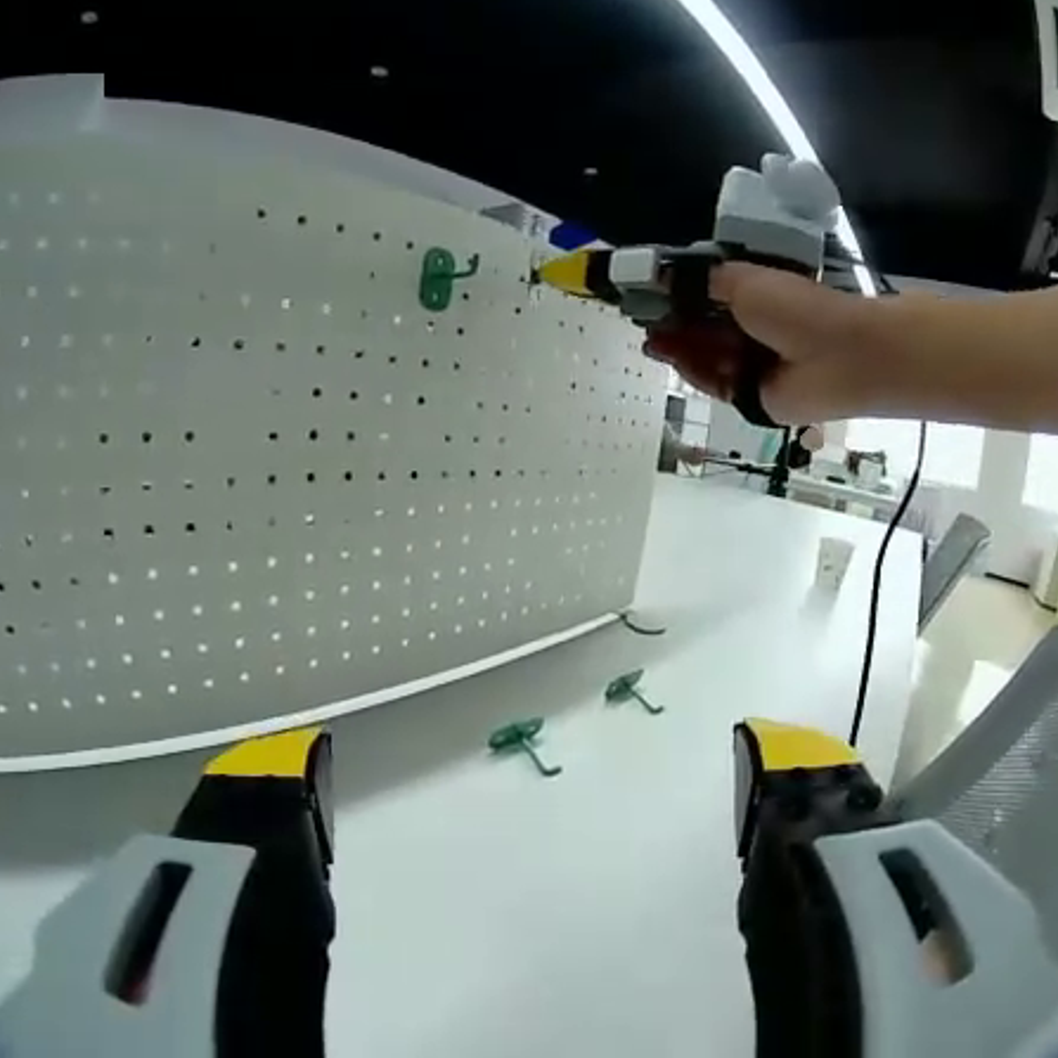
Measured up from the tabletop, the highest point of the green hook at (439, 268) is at 33.3 cm.
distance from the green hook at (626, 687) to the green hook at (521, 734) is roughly 12.3 cm
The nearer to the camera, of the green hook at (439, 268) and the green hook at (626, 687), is the green hook at (439, 268).
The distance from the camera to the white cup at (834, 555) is 75.9 cm.
